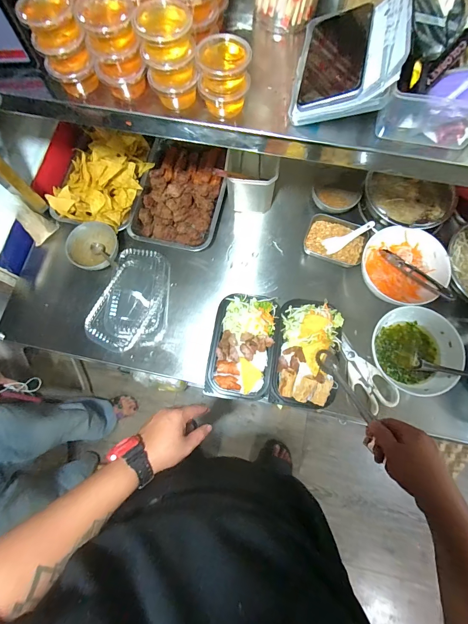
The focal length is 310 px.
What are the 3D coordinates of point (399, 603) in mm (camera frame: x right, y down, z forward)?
(610, 1073, 1139)

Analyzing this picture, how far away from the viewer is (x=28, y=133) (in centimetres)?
73.8

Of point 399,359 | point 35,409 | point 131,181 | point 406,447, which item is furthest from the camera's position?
point 35,409

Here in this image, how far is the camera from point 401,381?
24.84 inches

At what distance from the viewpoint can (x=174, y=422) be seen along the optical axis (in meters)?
0.509

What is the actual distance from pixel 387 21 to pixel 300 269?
18.56 inches

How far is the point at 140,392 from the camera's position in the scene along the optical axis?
141.7 cm

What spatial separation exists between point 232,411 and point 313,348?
971 mm

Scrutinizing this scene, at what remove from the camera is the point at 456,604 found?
33.3cm

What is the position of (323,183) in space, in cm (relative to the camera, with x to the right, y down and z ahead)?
(21.7, -31.1, 74.2)

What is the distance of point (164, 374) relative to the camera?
0.681 meters

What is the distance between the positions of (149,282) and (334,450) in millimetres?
1160

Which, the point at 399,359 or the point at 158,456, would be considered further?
the point at 399,359

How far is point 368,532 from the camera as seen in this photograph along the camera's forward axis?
1255 millimetres

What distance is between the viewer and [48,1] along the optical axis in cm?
33.2

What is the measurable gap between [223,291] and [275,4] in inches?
19.63

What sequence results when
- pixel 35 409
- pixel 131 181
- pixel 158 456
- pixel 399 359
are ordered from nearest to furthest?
pixel 158 456
pixel 399 359
pixel 131 181
pixel 35 409

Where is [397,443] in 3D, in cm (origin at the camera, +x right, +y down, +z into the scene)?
(23.4, 18.9, 44.3)

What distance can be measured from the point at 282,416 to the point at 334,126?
1.263 metres

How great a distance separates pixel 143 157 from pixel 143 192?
9.3cm

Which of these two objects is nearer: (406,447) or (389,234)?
(406,447)

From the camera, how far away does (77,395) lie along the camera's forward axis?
1336 millimetres

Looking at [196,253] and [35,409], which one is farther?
[35,409]
